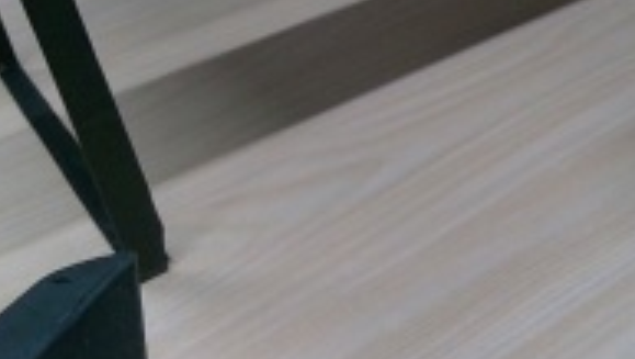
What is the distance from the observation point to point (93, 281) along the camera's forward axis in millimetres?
91

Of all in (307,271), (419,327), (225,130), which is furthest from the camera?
(225,130)

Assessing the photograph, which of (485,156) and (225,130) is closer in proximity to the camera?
(485,156)

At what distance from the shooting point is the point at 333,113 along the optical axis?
1.378 ft

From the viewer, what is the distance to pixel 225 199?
368mm

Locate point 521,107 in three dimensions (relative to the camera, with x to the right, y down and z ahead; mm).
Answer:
(116, -40, 401)

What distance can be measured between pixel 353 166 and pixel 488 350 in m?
0.14

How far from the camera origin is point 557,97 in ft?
1.33

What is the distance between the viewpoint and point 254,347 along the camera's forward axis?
28.7cm

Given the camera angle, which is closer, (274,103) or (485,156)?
(485,156)

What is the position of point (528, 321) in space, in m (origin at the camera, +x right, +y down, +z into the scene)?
(0.084, 0.057, 0.277)

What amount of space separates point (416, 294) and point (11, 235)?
0.683 ft

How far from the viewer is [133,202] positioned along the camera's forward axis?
11.62 inches

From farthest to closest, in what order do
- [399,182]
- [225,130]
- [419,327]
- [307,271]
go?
1. [225,130]
2. [399,182]
3. [307,271]
4. [419,327]

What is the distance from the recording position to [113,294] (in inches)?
3.67

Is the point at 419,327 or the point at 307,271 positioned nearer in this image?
the point at 419,327

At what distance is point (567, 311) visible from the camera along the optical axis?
278 mm

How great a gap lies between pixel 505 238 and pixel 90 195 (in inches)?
8.37

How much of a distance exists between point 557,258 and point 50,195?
0.26 metres

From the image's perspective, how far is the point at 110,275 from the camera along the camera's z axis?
9.4 cm

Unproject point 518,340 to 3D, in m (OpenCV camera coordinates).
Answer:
(0.078, 0.063, 0.270)

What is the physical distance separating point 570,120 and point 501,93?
0.05 m

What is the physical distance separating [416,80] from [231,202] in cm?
14.5
